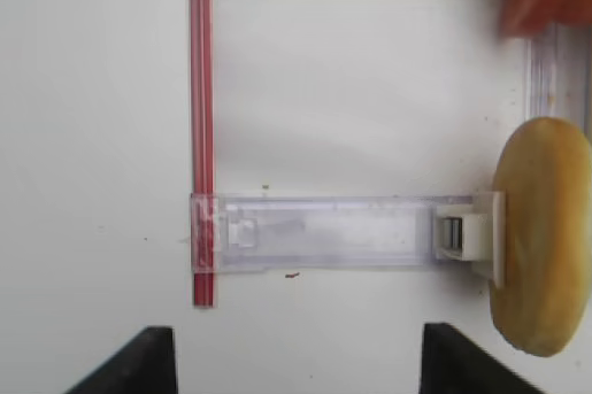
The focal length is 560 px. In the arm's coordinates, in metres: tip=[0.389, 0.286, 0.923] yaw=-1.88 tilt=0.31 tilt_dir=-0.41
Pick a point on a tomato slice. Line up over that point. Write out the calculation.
Tomato slice: pixel (530, 8)
Spot straight below the gripper: (284, 269)
Offset right in the picture ≈ 0.101 m
Offset up in the picture ≈ 0.114 m
Picture right, in the arm's axes = (cos(yaw), sin(yaw)) = (cos(-1.88), sin(-1.88)) = (-0.304, -0.953)
Picture up, in the arm's axes = (-sin(yaw), cos(yaw)) = (0.953, -0.304)
Move = offset right × picture right + offset up × picture up = 0.101 × (-0.304, -0.953) + 0.114 × (0.953, -0.304) = (0.078, -0.131) m
Target = tip + move = (0.389, 0.286) + (0.078, -0.131) = (0.467, 0.155) m
Distance to move = √(0.078² + (-0.131)²) = 0.152 m
Lined up before the move (within 0.02 m)? 0.152 ≥ 0.02, so no
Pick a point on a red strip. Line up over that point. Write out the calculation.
Red strip: pixel (200, 8)
Spot straight below the gripper: (284, 269)
Offset right in the picture ≈ -0.040 m
Offset up in the picture ≈ 0.128 m
Picture right, in the arm's axes = (cos(yaw), sin(yaw)) = (cos(-1.88), sin(-1.88)) = (-0.304, -0.953)
Picture up, in the arm's axes = (-sin(yaw), cos(yaw)) = (0.953, -0.304)
Move = offset right × picture right + offset up × picture up = -0.040 × (-0.304, -0.953) + 0.128 × (0.953, -0.304) = (0.134, -0.001) m
Target = tip + move = (0.389, 0.286) + (0.134, -0.001) = (0.523, 0.285) m
Distance to move = √(0.134² + (-0.001)²) = 0.134 m
Lined up before the move (within 0.02 m)? 0.134 ≥ 0.02, so no
